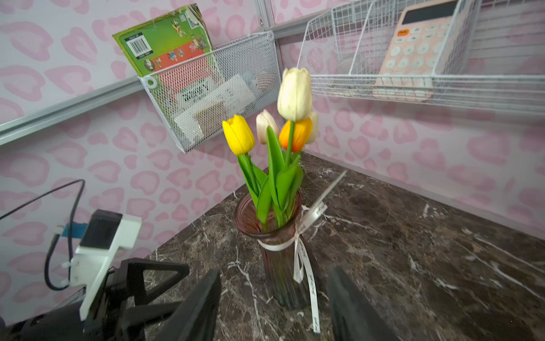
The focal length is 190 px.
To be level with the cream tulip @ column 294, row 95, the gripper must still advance 12.5 cm.
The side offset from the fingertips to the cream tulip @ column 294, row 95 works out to 2.0 cm to the right.
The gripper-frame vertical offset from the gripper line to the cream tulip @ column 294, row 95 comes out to 6.7 cm up.
